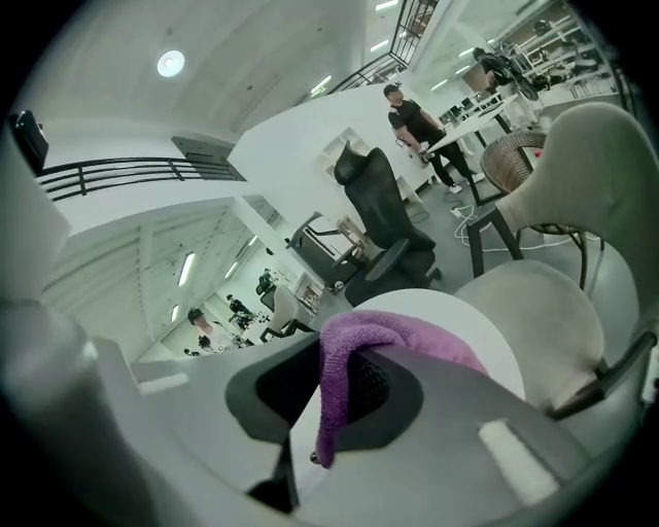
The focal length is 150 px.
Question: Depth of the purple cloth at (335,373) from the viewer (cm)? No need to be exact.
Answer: 8

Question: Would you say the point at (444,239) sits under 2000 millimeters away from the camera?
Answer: yes

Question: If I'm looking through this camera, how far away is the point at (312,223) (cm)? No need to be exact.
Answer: 210

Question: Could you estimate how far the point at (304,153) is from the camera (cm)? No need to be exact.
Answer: 261

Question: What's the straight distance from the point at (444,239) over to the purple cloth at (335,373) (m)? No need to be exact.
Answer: 1.72

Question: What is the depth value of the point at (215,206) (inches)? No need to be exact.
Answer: 84

